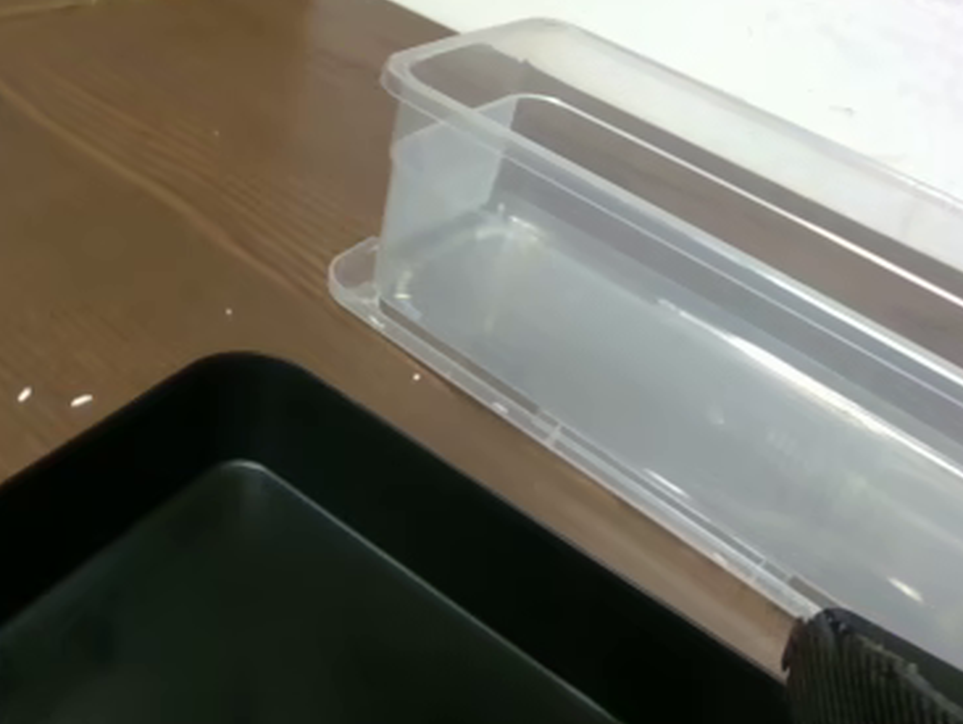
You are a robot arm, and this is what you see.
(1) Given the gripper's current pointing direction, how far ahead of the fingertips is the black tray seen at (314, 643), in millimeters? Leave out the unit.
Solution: 108
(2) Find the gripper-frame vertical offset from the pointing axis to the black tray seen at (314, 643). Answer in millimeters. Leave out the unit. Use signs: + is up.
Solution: -106
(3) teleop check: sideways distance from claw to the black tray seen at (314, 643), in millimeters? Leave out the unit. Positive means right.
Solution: -21
